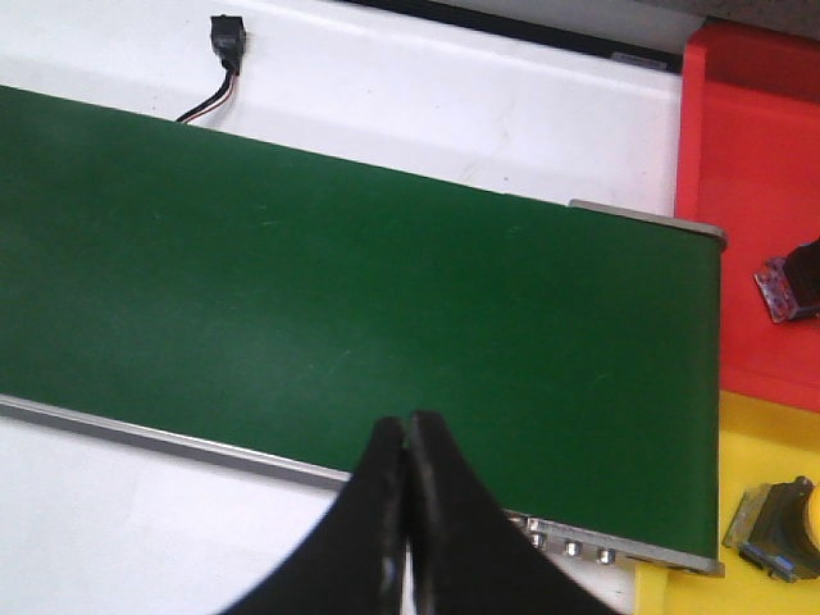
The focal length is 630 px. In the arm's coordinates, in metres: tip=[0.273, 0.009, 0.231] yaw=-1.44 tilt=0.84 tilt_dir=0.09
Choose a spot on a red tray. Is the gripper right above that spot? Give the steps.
Red tray: at (750, 155)
Where the gripper would land: (406, 551)
Error right in the picture: about 0.228 m
Error up in the picture: about 0.242 m
Picture right, in the arm's axes = (cos(yaw), sin(yaw)) = (cos(-1.44), sin(-1.44)) = (0.130, -0.991)
Picture up, in the arm's axes = (-sin(yaw), cos(yaw)) = (0.991, 0.130)
Move = error right * picture right + error up * picture up = 0.228 * (0.130, -0.991) + 0.242 * (0.991, 0.130) = (0.269, -0.194) m
Target = tip + move = (0.273, 0.009) + (0.269, -0.194) = (0.542, -0.185) m
Length of the move = sqrt(0.269^2 + (-0.194)^2) = 0.332 m
Lined up (within 0.02 m)? 0.332 >= 0.02, so no
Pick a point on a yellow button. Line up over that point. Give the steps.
Yellow button: at (814, 515)
Where the gripper would land: (406, 551)
Error right in the picture: about 0.163 m
Error up in the picture: about 0.011 m
Picture right, in the arm's axes = (cos(yaw), sin(yaw)) = (cos(-1.44), sin(-1.44)) = (0.130, -0.991)
Picture up, in the arm's axes = (-sin(yaw), cos(yaw)) = (0.991, 0.130)
Move = error right * picture right + error up * picture up = 0.163 * (0.130, -0.991) + 0.011 * (0.991, 0.130) = (0.032, -0.160) m
Target = tip + move = (0.273, 0.009) + (0.032, -0.160) = (0.305, -0.151) m
Length of the move = sqrt(0.032^2 + (-0.160)^2) = 0.163 m
Lined up before moving (within 0.02 m)? 0.163 >= 0.02, so no
